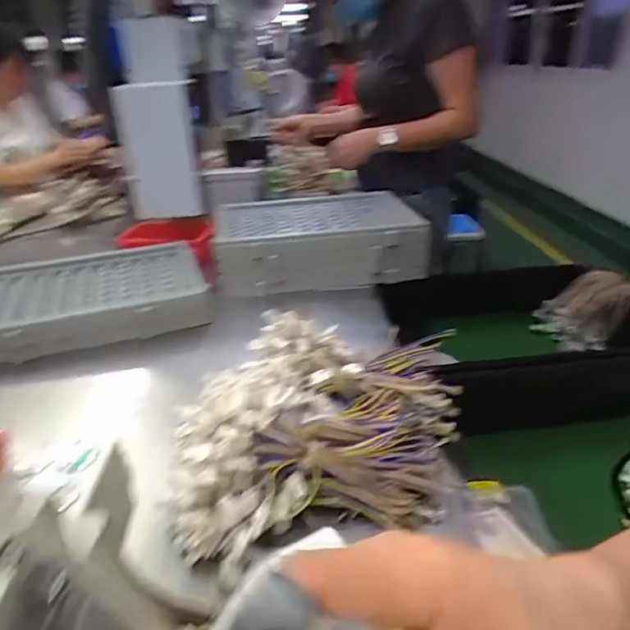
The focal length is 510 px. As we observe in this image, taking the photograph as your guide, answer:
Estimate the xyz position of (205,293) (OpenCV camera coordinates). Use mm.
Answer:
(-184, -37, 863)

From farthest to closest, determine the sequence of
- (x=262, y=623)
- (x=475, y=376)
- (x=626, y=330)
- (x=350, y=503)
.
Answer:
(x=626, y=330) → (x=475, y=376) → (x=350, y=503) → (x=262, y=623)

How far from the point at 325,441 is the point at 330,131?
108.4cm

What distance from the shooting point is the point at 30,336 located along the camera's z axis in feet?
2.53

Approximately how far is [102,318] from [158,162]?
22.26 inches

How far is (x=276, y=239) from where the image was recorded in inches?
37.13

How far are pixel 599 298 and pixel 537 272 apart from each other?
0.16 m

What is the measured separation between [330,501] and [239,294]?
0.53m

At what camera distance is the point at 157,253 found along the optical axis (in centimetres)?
106.5

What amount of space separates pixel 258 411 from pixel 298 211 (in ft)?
2.39

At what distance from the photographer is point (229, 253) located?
931 mm

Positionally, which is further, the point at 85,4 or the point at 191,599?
the point at 85,4

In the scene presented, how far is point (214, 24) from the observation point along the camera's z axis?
122.6 cm

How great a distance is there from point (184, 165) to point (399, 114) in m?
0.55

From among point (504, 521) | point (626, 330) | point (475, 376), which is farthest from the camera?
point (626, 330)

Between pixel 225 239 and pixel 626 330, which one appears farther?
pixel 626 330

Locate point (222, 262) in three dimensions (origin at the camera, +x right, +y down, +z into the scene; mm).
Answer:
(-168, -96, 932)

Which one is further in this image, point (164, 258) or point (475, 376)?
point (164, 258)

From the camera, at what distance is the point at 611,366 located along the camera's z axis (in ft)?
3.11

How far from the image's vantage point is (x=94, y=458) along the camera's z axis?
356 millimetres

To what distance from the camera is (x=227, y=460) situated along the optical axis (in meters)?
0.44

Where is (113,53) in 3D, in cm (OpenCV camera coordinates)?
(-48.2, -62.6, 122.9)

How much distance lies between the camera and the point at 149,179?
1.29 m
